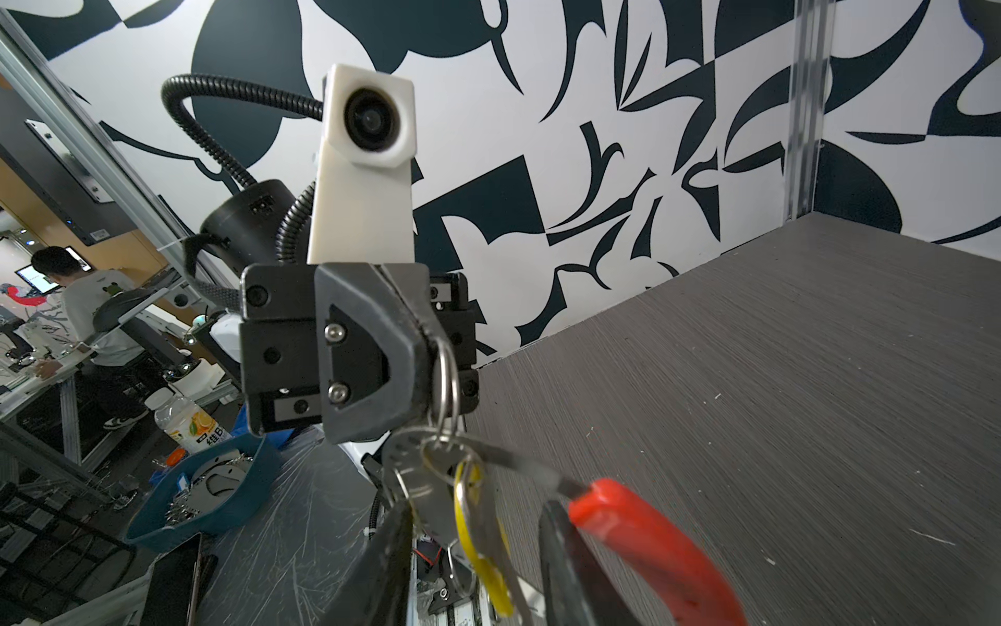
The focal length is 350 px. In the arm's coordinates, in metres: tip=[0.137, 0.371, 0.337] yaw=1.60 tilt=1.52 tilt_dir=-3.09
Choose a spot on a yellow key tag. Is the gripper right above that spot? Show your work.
Yellow key tag: pixel (488, 572)
Going straight down, the gripper lands: below the image
Offset right in the image ~ 0.001 m
Offset up in the image ~ -0.009 m (measured parallel to the ground, though from here the point appears above the landing spot)
Image right, in the arm's axes = (cos(yaw), sin(yaw)) = (cos(1.60), sin(1.60)) = (-0.029, 1.000)
Image up, in the arm's axes = (-sin(yaw), cos(yaw)) = (-1.000, -0.029)
Move = offset right * image right + offset up * image up = 0.001 * (-0.029, 1.000) + (-0.009) * (-1.000, -0.029) = (0.009, 0.001) m
New position = tip + move = (0.137, 0.371) + (0.009, 0.001) = (0.146, 0.372) m
Length of the move = sqrt(0.009**2 + 0.001**2) = 0.009 m
Lined up (within 0.02 m)? 0.009 < 0.02, so yes
